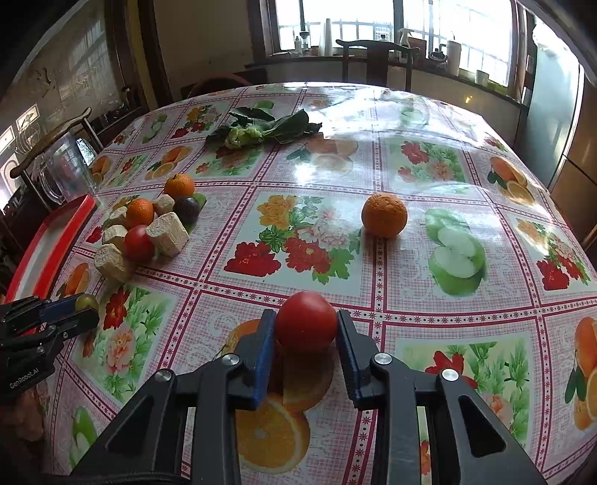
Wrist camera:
Need depth of the red tomato at <306, 321> from the camera. Answer in cm. A rough figure will do. Don't use digits.

ten centimetres

How far apart, point to point, are the point at <240, 143> and the red tomato at <306, 321>? Answer in cm. A rough figure will do. Don't use digits.

twenty-five centimetres

I'm checking: the point at <240, 143> further than 34 centimetres from the camera? Write 1 for yes and 0 for no.

0

How far off is the point at <181, 225> from whoever took this picture? Answer in cm. A rough figure will do. Don't use digits.

seventeen centimetres

How far into the scene is the point at <424, 210>, counting from the camera? Answer in cm. A rough figure will do. Don't use digits.

eighteen centimetres

